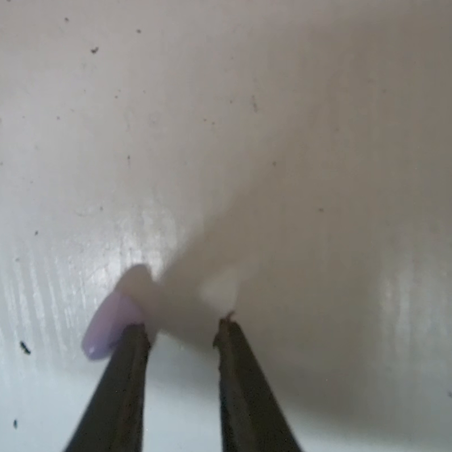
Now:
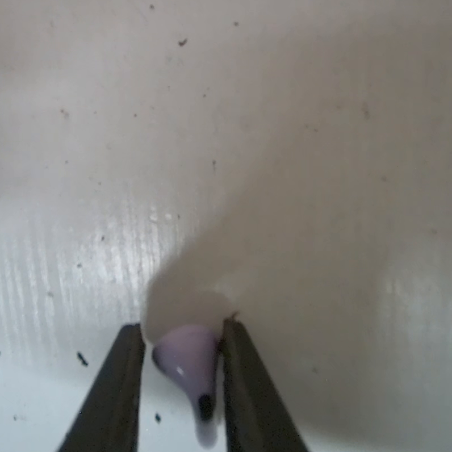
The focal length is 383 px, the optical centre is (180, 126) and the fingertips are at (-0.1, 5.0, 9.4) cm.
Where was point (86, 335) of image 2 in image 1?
[29, 325]
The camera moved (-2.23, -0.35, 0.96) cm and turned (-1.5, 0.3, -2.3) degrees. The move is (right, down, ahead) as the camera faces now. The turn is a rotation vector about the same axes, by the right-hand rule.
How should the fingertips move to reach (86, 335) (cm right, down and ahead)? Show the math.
In image 1: (29, 325)
Lens distortion: small
Without the rotation = (29, 325) rotated by (1.5, -0.3, 2.3) degrees = (21, 307)
Disparity in x = 21 - 86 = -65 px
Pixels from centre = 21 - 180 = -159 px
Depth = (focal length * move right - pixels from centre * move ahead) / disparity = (383 * (-2.23) - (-159) * 0.96) / (-65) = (-854.09 - (-152.64)) / (-65) = -701.45 / (-65) = 10.8 cm
Right of the camera: about -2.7 cm
Down from the camera: about 5.5 cm
From the fingertips = (right, down, depth) - fingertips = (-2.7, 5.5, 10.8) - (-0.1, 5.0, 9.4) = (-2.6, 0.5, 1.4) cm
Between the fingers? maybe
